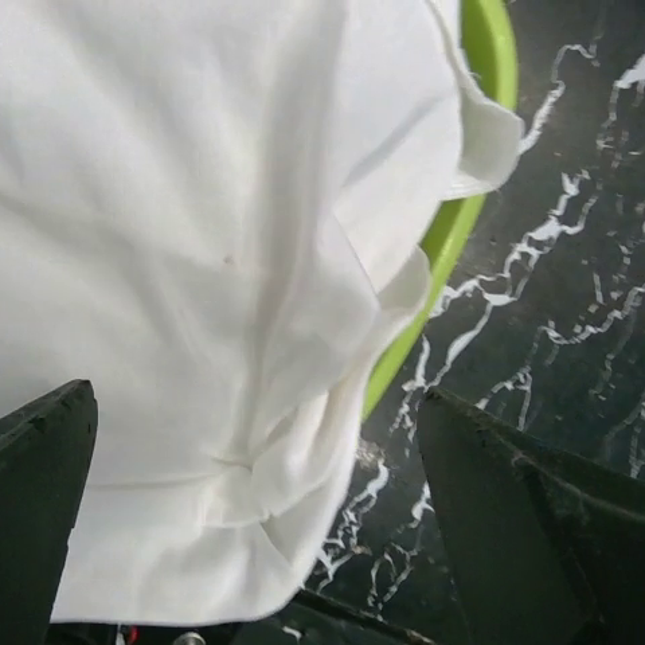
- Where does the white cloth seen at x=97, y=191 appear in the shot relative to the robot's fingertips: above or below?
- above
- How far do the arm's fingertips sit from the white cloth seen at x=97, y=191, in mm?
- ~68 millimeters
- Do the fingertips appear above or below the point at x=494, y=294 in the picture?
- below
